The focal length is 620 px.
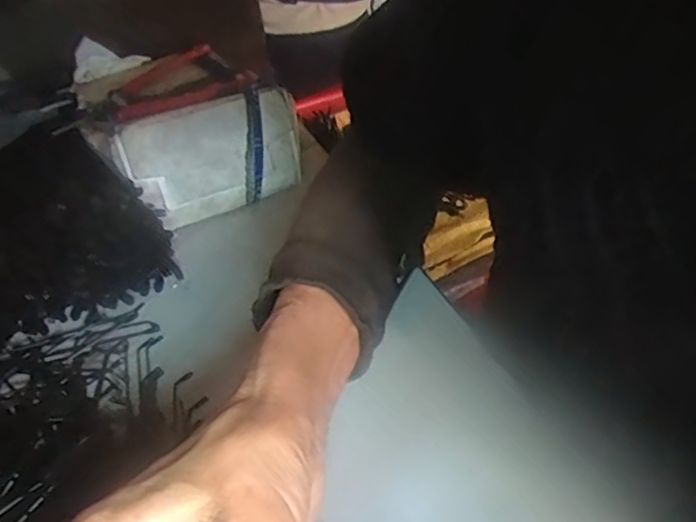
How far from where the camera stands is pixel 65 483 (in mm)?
284

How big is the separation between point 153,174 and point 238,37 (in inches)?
8.54

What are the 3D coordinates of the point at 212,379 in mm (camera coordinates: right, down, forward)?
(-74, 64, 338)

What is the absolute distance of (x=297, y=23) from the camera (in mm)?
986

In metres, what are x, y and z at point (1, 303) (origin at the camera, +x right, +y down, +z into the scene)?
(-0.190, 0.023, 0.343)

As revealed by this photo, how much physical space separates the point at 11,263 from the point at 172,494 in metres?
0.207

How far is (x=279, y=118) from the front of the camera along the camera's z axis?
0.435 m

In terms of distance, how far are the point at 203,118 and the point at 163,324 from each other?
0.444ft

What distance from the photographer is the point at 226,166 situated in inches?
16.76

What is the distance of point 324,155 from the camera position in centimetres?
50.8

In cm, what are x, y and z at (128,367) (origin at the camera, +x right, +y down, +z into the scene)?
(-12.3, 5.9, 34.8)

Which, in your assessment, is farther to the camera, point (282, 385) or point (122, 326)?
point (122, 326)

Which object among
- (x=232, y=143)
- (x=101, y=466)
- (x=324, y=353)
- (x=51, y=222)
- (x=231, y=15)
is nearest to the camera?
(x=324, y=353)

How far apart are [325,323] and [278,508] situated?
0.307ft

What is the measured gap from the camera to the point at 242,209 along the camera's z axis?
447 millimetres

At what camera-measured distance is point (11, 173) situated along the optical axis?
39.7 cm

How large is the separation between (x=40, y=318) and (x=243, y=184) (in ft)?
0.511

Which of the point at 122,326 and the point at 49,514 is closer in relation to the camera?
the point at 49,514

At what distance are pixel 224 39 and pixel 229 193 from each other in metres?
0.190

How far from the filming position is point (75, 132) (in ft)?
1.404

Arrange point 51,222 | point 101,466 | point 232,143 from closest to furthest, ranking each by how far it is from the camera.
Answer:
point 101,466
point 51,222
point 232,143

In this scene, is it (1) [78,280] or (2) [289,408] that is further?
(1) [78,280]

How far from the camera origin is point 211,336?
0.364 metres
